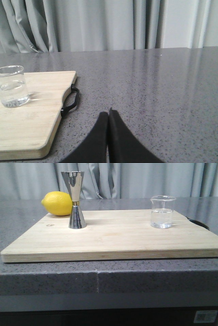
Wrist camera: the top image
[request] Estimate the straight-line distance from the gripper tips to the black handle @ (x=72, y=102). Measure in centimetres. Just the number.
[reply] 22.9
